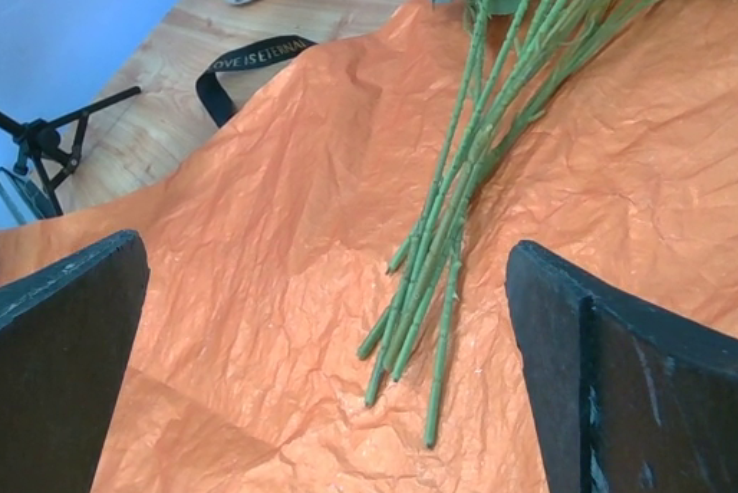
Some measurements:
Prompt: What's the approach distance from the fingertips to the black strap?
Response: 364 millimeters

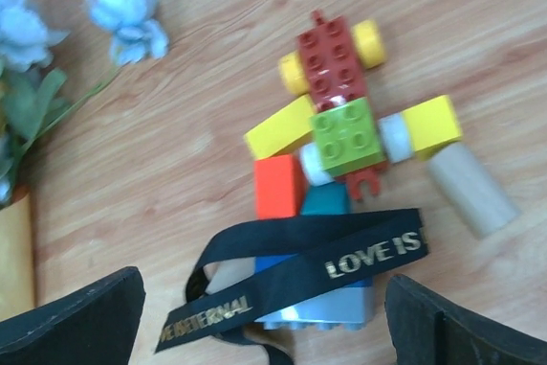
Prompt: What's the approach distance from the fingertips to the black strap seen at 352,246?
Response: 53 millimeters

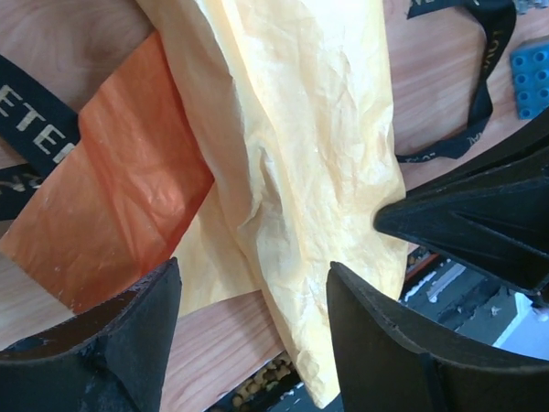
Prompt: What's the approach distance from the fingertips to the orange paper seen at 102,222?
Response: 9 millimeters

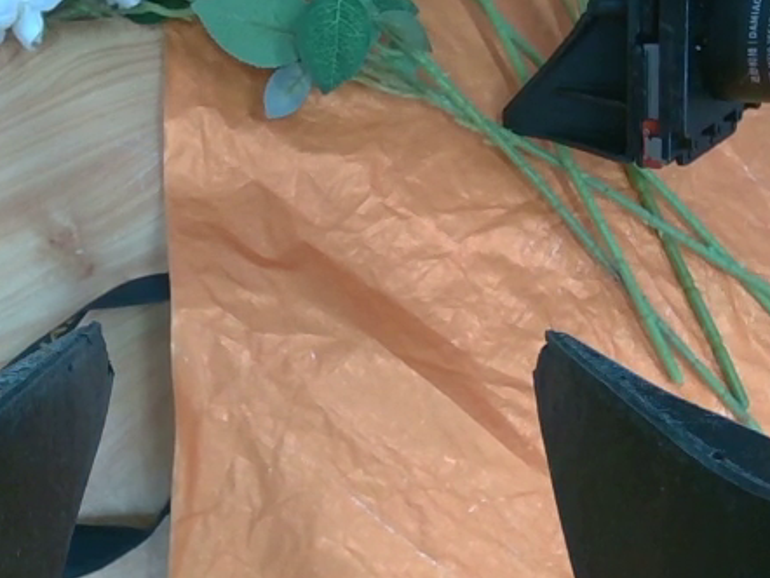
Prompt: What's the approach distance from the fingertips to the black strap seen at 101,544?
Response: 21 millimeters

